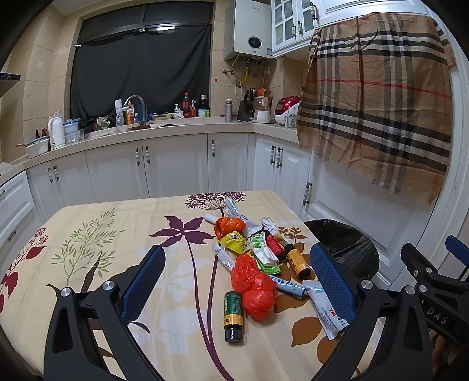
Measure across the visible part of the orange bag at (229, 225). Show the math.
Actual span ≈ 6.1 cm
Opposite edges: (214, 229), (244, 222)
Span in pixels = √((244 − 214)² + (229 − 222)²) = 31 px
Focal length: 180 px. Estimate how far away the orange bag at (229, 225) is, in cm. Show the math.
Distance from the camera = focal length × actual span / span in pixels = 180 × 6.1 / 31 = 35.4 cm
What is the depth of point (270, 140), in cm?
107.9
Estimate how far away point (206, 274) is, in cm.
26.7
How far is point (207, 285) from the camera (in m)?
0.249
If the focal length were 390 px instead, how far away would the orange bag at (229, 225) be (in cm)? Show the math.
Distance from the camera = focal length × actual span / span in pixels = 390 × 6.1 / 31 = 76.7 cm
